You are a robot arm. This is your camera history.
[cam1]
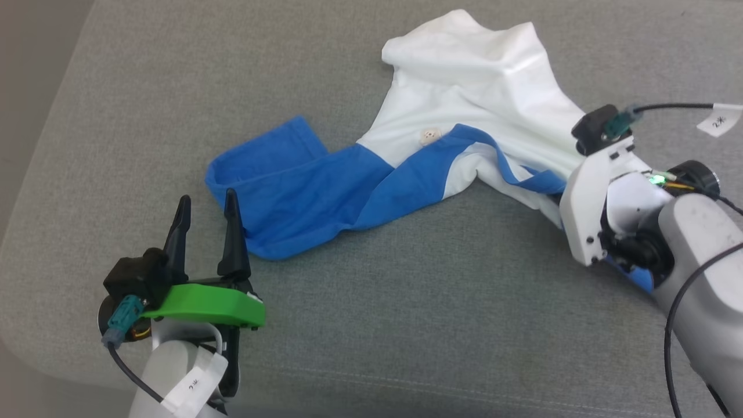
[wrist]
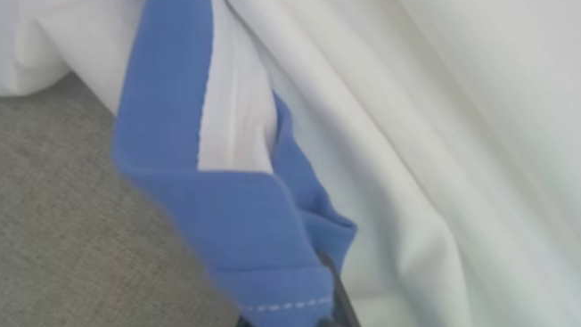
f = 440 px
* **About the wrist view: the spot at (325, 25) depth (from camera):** 0.131 m.
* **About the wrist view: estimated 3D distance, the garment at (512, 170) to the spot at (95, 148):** 0.126 m.
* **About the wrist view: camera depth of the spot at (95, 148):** 0.141 m.
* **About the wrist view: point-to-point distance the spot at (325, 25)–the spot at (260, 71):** 0.022 m.
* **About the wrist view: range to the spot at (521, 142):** 0.126 m.
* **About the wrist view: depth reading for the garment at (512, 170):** 0.127 m.
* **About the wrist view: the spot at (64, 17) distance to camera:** 0.131 m.
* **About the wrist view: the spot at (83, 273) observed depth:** 0.136 m.
